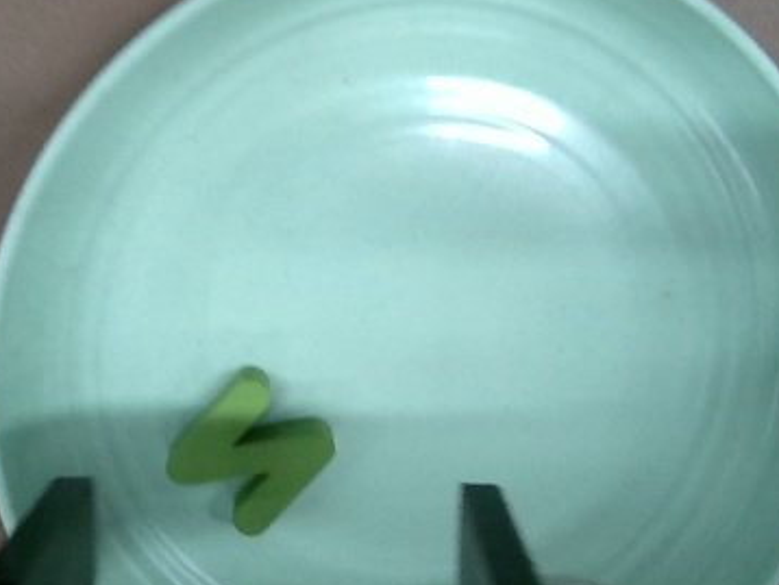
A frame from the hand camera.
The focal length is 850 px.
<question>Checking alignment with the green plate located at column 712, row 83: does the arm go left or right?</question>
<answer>right</answer>
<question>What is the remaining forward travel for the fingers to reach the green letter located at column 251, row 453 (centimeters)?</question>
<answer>3cm</answer>
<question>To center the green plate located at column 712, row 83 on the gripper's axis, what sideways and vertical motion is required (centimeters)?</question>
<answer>right by 10cm, up by 9cm</answer>
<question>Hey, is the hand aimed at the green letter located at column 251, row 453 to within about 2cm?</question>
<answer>yes</answer>
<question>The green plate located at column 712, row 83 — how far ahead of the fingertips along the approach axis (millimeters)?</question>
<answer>32mm</answer>
